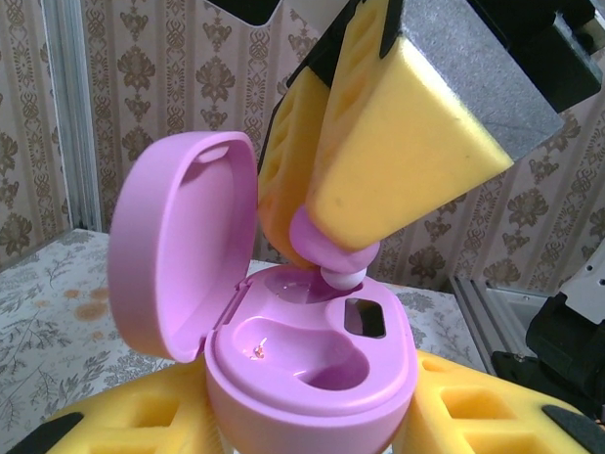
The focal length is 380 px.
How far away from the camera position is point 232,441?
65 millimetres

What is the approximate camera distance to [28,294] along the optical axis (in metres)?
0.52

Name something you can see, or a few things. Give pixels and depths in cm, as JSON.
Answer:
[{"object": "pink charging case", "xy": [310, 370], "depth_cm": 7.1}]

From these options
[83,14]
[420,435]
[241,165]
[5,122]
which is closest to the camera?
[420,435]

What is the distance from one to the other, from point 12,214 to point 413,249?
0.69 meters

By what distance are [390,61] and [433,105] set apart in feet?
0.04

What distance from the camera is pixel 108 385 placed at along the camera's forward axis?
0.40 meters

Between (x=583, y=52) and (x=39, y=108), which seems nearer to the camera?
(x=583, y=52)

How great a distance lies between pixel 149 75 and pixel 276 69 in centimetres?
22.4

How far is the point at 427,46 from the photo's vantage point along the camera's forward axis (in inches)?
2.75

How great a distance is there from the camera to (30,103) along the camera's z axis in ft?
2.00

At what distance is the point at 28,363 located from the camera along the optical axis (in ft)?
1.36

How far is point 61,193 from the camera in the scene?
2.336 feet

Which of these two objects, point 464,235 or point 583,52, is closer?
point 583,52

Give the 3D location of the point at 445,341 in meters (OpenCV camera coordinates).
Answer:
(0.205, 0.165, 0.542)

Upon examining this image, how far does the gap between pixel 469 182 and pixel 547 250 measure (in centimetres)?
73.4

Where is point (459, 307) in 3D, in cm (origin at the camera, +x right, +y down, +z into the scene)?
(26.2, 13.4, 62.9)

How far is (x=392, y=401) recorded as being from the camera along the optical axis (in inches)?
2.36
